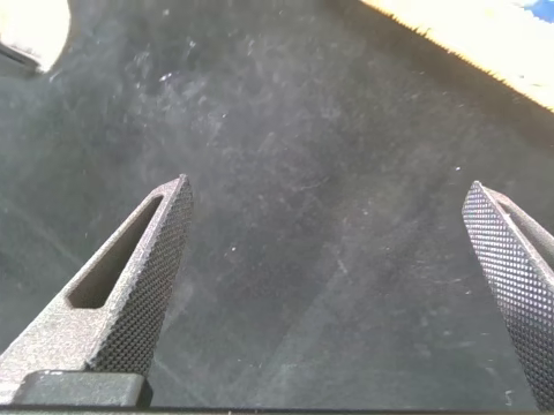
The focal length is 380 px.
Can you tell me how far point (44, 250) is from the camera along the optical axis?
0.334m

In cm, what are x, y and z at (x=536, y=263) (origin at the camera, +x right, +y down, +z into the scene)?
(6.2, 1.3, 8.5)

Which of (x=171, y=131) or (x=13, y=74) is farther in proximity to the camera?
(x=171, y=131)

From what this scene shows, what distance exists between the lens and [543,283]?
8.2 cm

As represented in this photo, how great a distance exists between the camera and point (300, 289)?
0.948 ft

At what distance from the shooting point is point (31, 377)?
0.218 feet

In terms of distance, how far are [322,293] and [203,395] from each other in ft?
0.410

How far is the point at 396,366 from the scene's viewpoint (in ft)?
0.886

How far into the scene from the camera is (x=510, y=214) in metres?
0.105

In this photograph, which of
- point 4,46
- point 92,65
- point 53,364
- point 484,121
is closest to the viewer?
point 53,364

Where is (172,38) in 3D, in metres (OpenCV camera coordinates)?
(-0.089, -0.145, 0.328)

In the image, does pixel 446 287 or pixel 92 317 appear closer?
pixel 92 317

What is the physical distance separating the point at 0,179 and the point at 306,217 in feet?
0.913

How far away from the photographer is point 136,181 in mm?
323

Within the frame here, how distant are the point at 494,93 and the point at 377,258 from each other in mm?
152

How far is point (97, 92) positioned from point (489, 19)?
311mm

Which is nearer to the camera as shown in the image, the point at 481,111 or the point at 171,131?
the point at 481,111

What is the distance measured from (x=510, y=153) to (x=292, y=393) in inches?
9.59

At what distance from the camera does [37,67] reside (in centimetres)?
25.3

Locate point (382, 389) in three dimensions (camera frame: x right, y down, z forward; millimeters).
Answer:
(78, 135, 271)

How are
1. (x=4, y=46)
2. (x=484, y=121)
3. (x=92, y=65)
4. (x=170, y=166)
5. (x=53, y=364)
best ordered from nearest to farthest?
(x=53, y=364), (x=4, y=46), (x=484, y=121), (x=170, y=166), (x=92, y=65)

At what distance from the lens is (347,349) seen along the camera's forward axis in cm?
27.8

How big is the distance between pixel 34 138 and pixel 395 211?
32.0 cm
